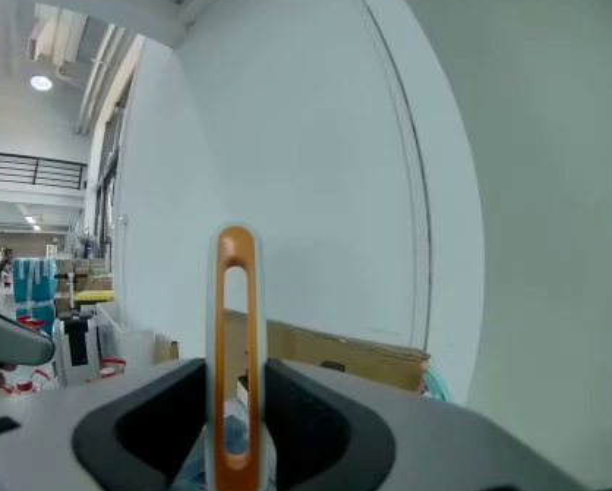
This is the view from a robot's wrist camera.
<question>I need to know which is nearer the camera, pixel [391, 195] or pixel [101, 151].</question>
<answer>pixel [391, 195]</answer>
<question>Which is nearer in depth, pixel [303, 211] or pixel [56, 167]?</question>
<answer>pixel [303, 211]</answer>
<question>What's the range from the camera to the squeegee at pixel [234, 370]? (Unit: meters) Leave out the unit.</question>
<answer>0.62</answer>
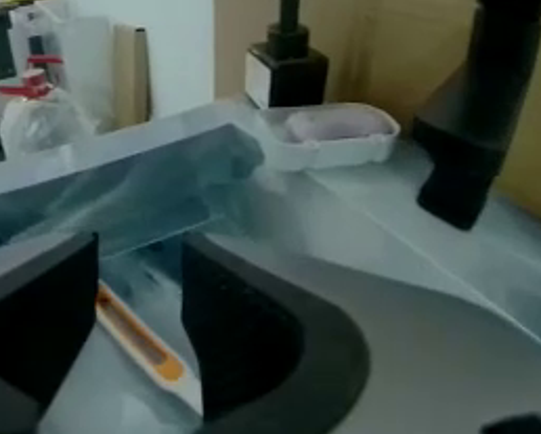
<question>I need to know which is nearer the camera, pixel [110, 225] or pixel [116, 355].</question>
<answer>pixel [116, 355]</answer>
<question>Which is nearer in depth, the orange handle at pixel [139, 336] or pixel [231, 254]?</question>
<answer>pixel [231, 254]</answer>
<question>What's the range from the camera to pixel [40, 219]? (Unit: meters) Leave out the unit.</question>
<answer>0.24</answer>
